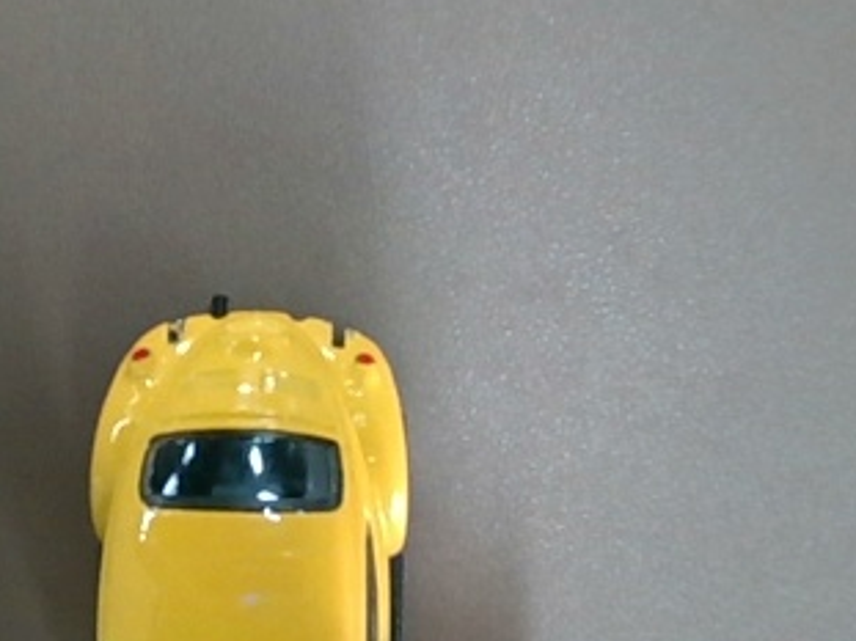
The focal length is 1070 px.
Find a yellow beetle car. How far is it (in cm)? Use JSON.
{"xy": [249, 449], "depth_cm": 13.1}
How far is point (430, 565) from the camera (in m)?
0.166
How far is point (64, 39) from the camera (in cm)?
16.6
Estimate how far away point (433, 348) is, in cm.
16.6
